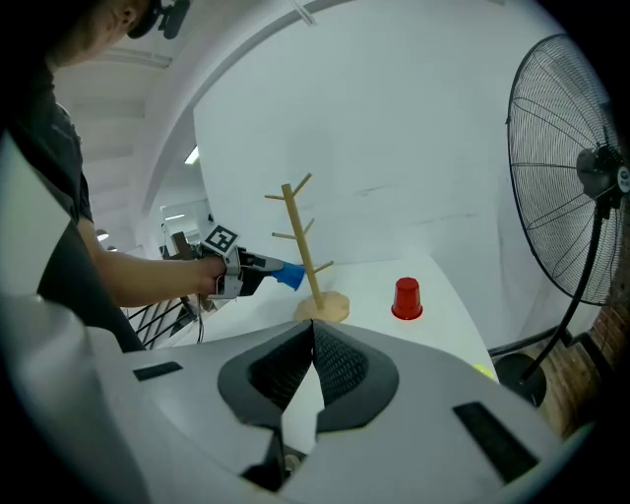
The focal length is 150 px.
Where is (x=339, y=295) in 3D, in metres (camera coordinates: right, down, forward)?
(0.075, 0.136, 0.430)

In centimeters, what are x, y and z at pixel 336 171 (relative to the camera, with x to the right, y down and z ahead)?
(8.7, -31.0, 54.3)

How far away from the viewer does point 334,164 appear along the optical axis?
536 mm

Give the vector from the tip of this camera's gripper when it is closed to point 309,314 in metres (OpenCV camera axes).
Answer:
(-0.005, 0.122, 0.280)

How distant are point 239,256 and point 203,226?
16.315 feet

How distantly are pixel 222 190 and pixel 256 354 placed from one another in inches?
40.48

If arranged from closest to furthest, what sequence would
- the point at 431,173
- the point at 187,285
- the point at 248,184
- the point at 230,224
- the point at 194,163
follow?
the point at 187,285 < the point at 431,173 < the point at 248,184 < the point at 230,224 < the point at 194,163

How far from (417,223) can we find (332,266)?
0.401 meters

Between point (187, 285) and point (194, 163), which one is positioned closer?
point (187, 285)

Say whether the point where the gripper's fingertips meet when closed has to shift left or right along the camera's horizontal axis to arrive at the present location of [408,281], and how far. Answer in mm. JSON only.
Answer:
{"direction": "right", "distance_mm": 215}

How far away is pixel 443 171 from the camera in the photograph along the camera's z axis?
1.276 ft

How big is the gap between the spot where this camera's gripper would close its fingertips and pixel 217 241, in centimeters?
26.4

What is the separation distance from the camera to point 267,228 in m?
0.773

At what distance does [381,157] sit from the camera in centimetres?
46.2

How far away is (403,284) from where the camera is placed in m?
0.290

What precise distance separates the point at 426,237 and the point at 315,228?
1.515 ft

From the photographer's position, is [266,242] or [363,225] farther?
[266,242]

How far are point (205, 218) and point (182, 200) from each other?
87.5cm

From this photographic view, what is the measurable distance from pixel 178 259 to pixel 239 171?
168.6 cm

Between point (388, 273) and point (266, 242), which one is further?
point (266, 242)

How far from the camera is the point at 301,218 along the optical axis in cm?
67.3

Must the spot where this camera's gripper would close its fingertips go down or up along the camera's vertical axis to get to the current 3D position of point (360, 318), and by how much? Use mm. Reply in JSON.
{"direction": "down", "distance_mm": 113}

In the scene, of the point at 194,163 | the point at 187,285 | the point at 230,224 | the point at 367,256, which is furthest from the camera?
the point at 194,163

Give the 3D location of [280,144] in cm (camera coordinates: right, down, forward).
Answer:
(-15.5, -48.3, 58.4)

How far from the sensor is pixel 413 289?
10.64 inches

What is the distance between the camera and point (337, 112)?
0.451 m

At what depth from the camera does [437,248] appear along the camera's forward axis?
48.3cm
